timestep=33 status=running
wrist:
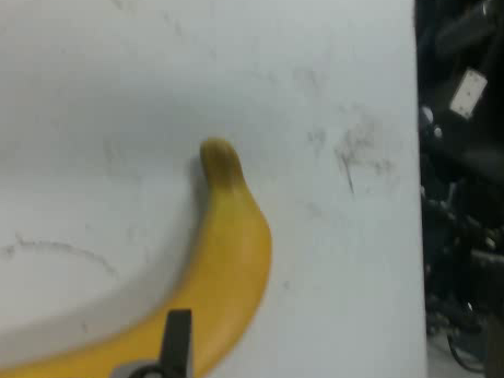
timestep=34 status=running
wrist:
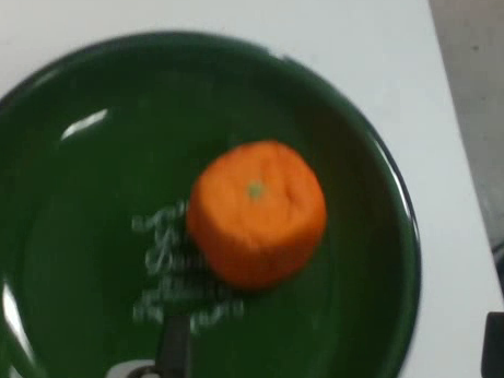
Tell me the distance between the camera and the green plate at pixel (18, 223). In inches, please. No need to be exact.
12 in.
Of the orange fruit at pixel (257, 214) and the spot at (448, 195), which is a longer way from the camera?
The spot at (448, 195).
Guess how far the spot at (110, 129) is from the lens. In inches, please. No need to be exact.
13 in.
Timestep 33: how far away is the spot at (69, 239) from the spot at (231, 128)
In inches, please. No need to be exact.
4 in.
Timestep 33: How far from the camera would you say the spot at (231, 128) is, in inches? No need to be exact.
13 in.
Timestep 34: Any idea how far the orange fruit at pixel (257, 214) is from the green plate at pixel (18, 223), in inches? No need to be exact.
5 in.
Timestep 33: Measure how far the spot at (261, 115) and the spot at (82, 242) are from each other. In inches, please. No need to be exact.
4 in.
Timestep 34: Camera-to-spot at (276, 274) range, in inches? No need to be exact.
12 in.
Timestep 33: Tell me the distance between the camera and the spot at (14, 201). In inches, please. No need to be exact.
13 in.
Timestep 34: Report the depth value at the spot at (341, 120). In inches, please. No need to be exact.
13 in.
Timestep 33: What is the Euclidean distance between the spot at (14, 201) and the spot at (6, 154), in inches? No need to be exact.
1 in.
